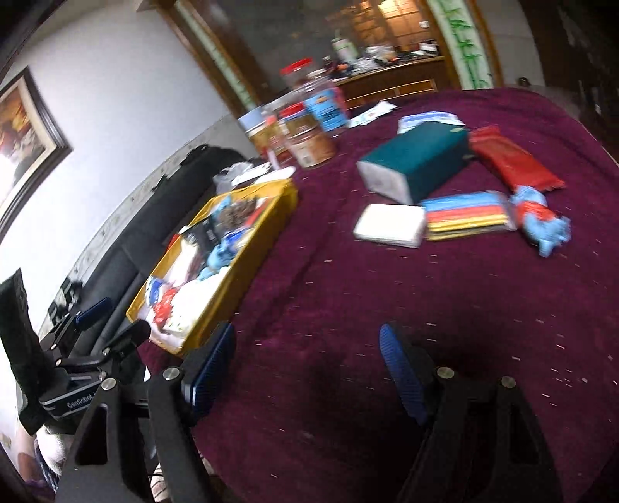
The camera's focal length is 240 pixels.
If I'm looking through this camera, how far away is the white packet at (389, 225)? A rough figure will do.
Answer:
About 23 cm from the camera.
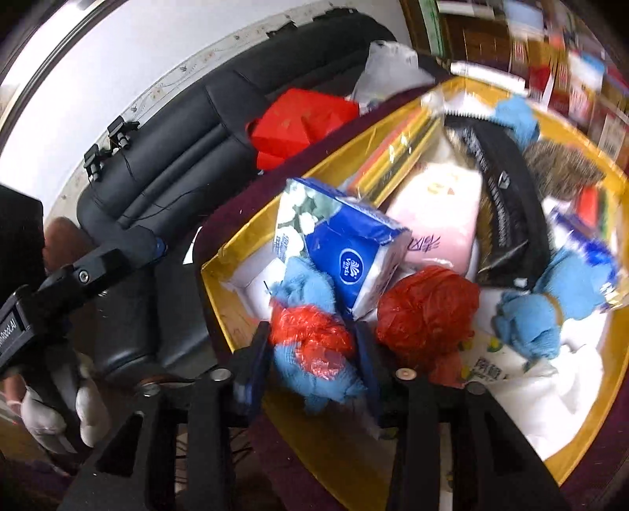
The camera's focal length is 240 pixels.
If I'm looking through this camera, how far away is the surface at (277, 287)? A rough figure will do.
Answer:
About 13 cm from the camera.
